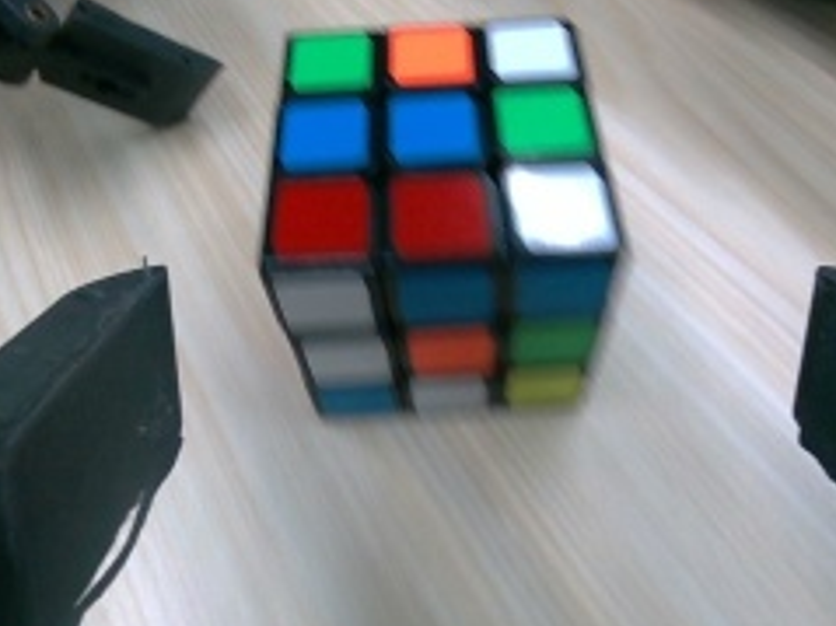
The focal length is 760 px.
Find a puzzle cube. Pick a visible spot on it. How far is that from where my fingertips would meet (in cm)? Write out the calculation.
Where the fingertips would meet: pixel (481, 295), depth: about 11.2 cm
Puzzle cube: pixel (442, 222), depth: about 12.0 cm
Forward = object depth - fingertip depth = 12.0 - 11.2 = 0.8 cm
Right of the fingertips: about -0.6 cm
Down from the fingertips: about -1.1 cm
Distance = sqrt(forward^2 + right^2 + down^2) = sqrt(0.8^2 + (-0.6)^2 + (-1.1)^2) = 1.5 cm
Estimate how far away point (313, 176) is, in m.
0.113
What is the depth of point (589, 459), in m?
0.153
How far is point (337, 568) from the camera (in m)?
0.143
